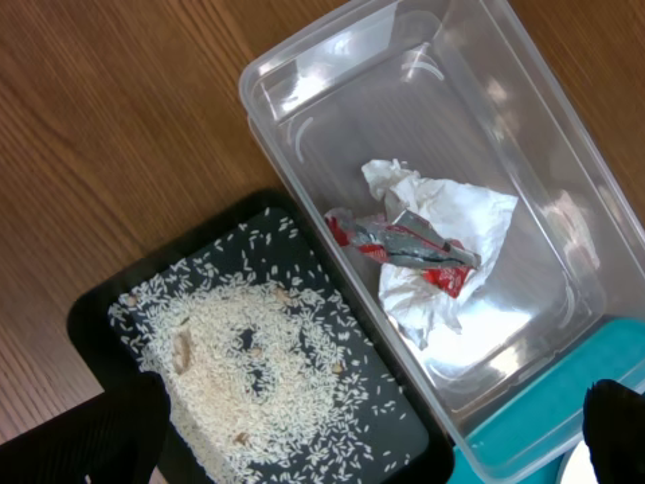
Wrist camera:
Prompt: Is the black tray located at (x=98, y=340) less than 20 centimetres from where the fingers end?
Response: no

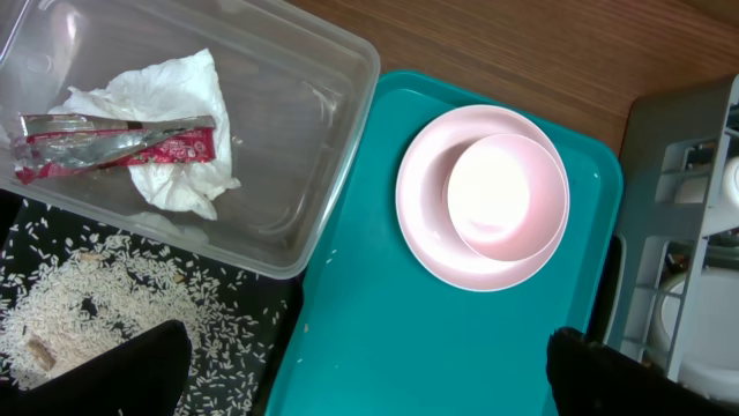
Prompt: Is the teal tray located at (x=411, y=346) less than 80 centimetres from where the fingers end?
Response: yes

